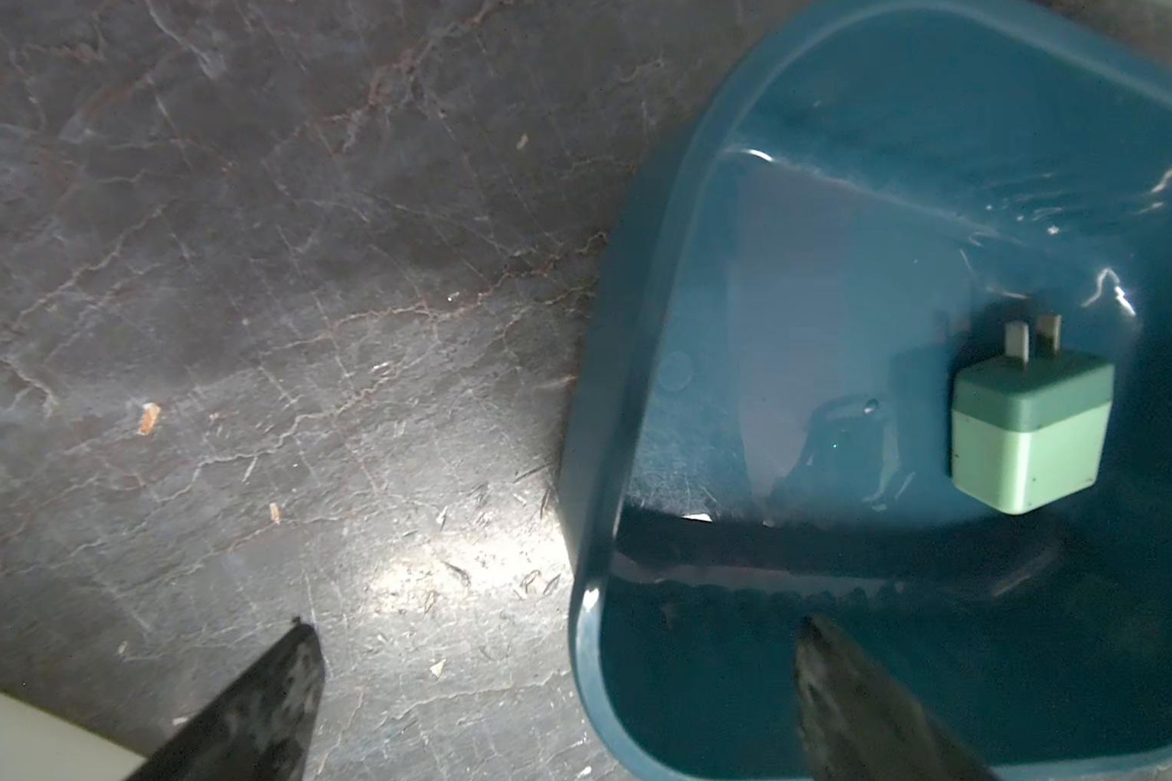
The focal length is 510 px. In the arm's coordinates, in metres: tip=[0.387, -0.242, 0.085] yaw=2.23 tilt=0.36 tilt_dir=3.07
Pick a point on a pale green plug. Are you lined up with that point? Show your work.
Pale green plug: at (1031, 400)
Spot straight below the gripper: (497, 507)
Offset right in the picture ≈ 0.172 m
Offset up in the picture ≈ 0.030 m
Picture right, in the arm's axes = (cos(yaw), sin(yaw)) = (cos(2.23), sin(2.23)) = (-0.612, 0.790)
Picture up, in the arm's axes = (-sin(yaw), cos(yaw)) = (-0.790, -0.612)
Move = offset right × picture right + offset up × picture up = 0.172 × (-0.612, 0.790) + 0.030 × (-0.790, -0.612) = (-0.129, 0.118) m
New position = tip + move = (0.387, -0.242) + (-0.129, 0.118) = (0.258, -0.124) m
Distance to move = √((-0.129)² + 0.118²) = 0.175 m
Lined up (within 0.02 m)? 0.175 ≥ 0.02, so no
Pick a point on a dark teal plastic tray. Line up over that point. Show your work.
Dark teal plastic tray: at (939, 168)
Spot straight below the gripper: (497, 507)
Offset right in the picture ≈ 0.133 m
Offset up in the picture ≈ 0.097 m
Picture right, in the arm's axes = (cos(yaw), sin(yaw)) = (cos(2.23), sin(2.23)) = (-0.612, 0.790)
Picture up, in the arm's axes = (-sin(yaw), cos(yaw)) = (-0.790, -0.612)
Move = offset right × picture right + offset up × picture up = 0.133 × (-0.612, 0.790) + 0.097 × (-0.790, -0.612) = (-0.158, 0.046) m
New position = tip + move = (0.387, -0.242) + (-0.158, 0.046) = (0.229, -0.196) m
Distance to move = √((-0.158)² + 0.046²) = 0.165 m
Lined up before moving (within 0.02 m)? 0.165 ≥ 0.02, so no
